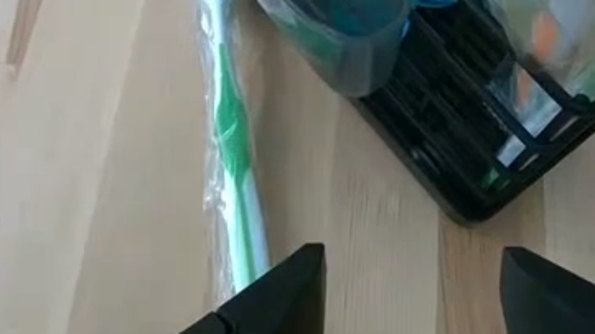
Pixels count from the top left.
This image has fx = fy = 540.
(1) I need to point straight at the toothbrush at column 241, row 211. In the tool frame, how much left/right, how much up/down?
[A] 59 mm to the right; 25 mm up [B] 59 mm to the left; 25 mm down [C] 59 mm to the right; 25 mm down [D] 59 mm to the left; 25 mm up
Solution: B
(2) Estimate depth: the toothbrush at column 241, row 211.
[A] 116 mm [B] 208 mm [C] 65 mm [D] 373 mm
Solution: B
